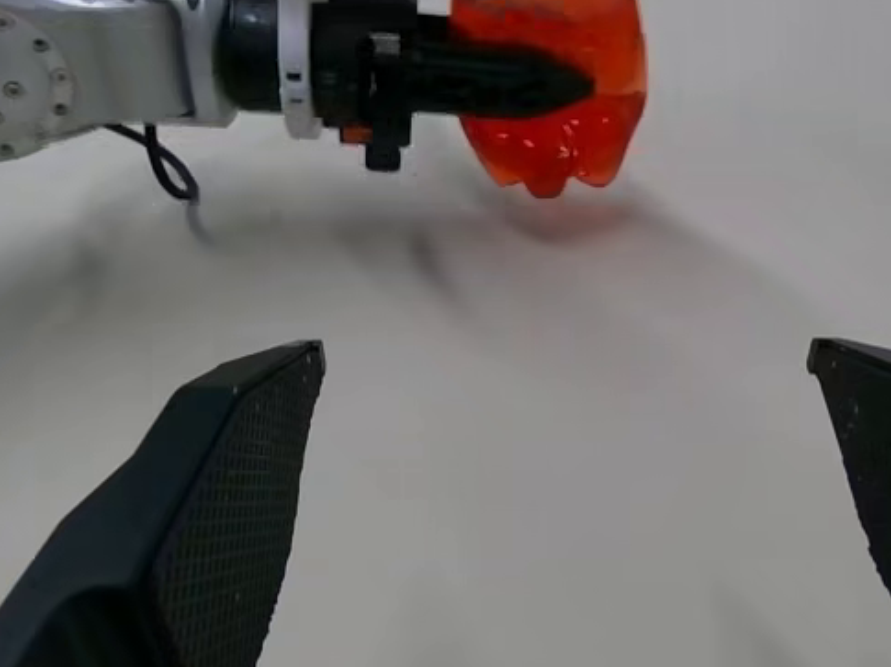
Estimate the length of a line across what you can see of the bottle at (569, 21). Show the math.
Real size: about 7.4 cm
Edge pixels: (459, 32), (638, 15)
Apparent size = sqrt((638 - 459)^2 + (32 - 15)^2) = 180 px
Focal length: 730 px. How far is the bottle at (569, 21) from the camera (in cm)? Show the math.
Depth = focal length * real size / apparent size = 730 * 7.4 / 180 = 30.0 cm
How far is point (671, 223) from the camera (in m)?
0.35
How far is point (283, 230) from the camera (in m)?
0.34
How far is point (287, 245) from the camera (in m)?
0.34
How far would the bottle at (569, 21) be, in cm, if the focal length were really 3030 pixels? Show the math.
Depth = focal length * real size / apparent size = 3030 * 7.4 / 180 = 124.6 cm
